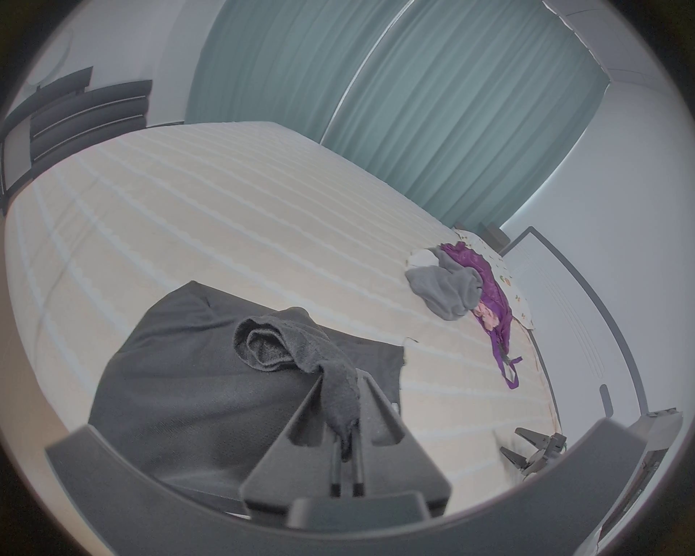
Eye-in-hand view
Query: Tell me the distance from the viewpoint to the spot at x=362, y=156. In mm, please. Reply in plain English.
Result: The spot at x=362, y=156 sits about 1314 mm away.
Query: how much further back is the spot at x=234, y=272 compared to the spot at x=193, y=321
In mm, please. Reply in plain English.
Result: The spot at x=234, y=272 is farther by 86 mm.
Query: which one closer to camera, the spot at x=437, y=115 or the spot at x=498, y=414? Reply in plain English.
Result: The spot at x=498, y=414.
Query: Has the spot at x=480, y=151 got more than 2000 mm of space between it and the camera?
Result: no
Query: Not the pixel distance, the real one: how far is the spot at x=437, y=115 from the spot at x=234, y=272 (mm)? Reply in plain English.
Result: My estimate is 1601 mm.
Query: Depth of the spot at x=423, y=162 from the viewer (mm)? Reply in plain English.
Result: About 1245 mm from the camera.
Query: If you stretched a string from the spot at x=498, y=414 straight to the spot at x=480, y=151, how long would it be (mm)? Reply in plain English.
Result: Around 1638 mm, point to point.
